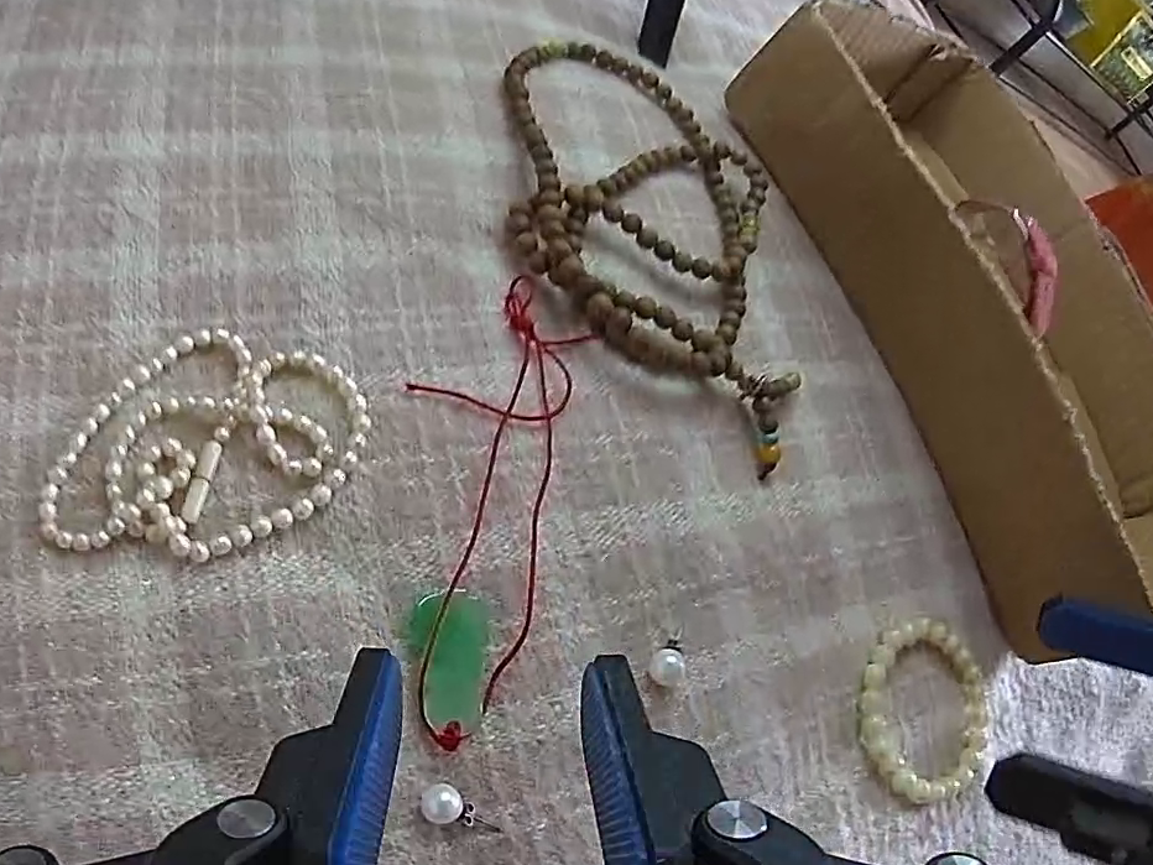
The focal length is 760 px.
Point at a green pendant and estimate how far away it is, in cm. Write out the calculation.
Location: (453, 686)
Endpoints: (443, 727), (450, 599)
Apparent size = sqrt((450 - 443)**2 + (727 - 599)**2) = 128 px
Real size ~ 2.7 cm
Depth = focal length * real size / apparent size = 760 * 2.7 / 128 = 16.0 cm
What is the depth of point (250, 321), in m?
0.170
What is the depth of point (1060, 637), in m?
0.175
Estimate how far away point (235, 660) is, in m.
0.143
